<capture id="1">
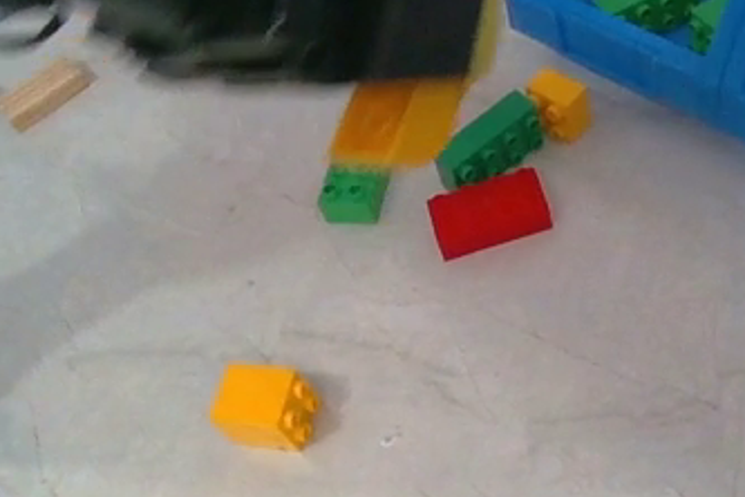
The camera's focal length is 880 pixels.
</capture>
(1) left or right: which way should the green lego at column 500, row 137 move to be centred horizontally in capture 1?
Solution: left
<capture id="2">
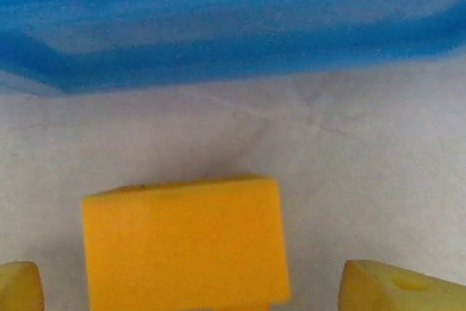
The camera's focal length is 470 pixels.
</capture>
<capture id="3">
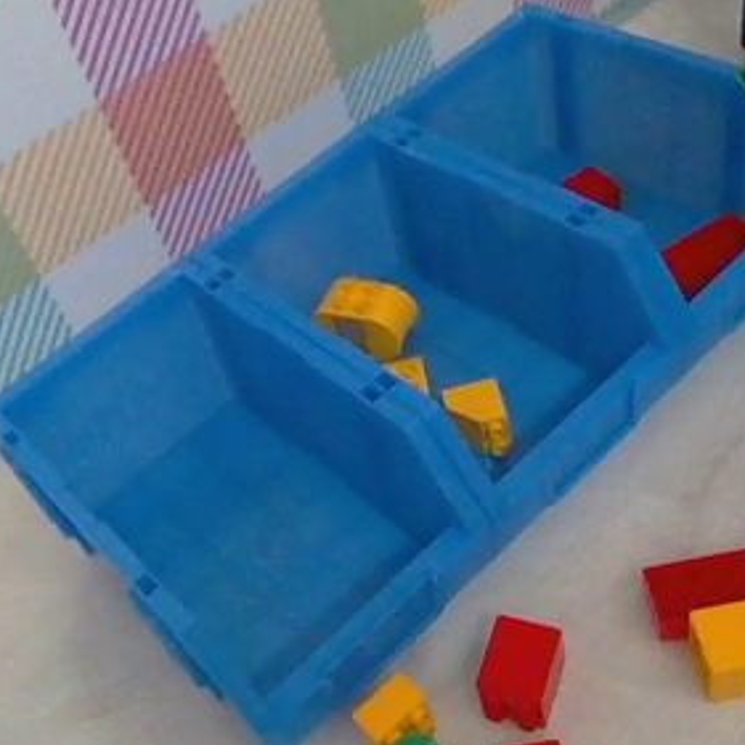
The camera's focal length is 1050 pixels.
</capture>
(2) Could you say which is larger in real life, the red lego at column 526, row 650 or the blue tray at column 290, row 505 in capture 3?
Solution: blue tray
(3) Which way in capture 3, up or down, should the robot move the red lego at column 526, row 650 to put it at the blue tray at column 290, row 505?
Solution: up
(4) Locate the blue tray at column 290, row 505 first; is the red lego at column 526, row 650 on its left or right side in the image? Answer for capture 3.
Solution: right
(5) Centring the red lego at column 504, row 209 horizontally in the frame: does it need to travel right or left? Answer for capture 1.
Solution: left
